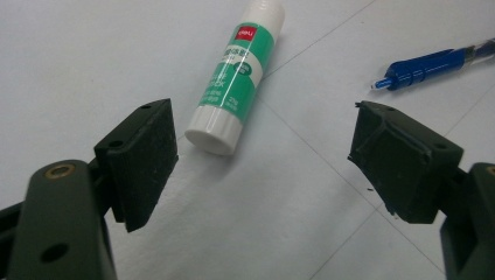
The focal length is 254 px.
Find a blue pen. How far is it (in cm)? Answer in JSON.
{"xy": [432, 62], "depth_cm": 14.3}
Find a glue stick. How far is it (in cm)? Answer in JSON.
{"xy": [236, 75], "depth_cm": 12.6}
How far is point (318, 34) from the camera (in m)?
0.168
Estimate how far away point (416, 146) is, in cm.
7.1
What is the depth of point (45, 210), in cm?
5.6
